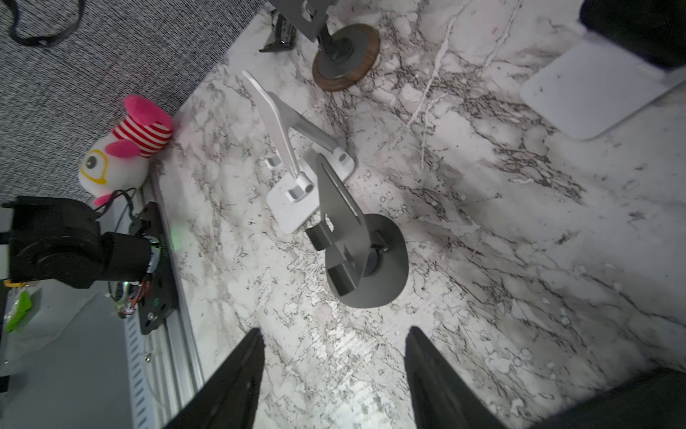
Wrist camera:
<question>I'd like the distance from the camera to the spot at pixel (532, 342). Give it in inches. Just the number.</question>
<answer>6.4</answer>
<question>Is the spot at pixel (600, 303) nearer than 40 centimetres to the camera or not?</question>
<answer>yes</answer>
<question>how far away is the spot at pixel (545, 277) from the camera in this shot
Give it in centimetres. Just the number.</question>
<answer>17.0</answer>
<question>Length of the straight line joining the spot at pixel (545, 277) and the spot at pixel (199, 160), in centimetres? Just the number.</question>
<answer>46.2</answer>
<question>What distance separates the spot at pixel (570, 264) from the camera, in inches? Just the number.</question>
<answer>6.5</answer>
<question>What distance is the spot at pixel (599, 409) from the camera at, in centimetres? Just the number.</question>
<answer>13.8</answer>
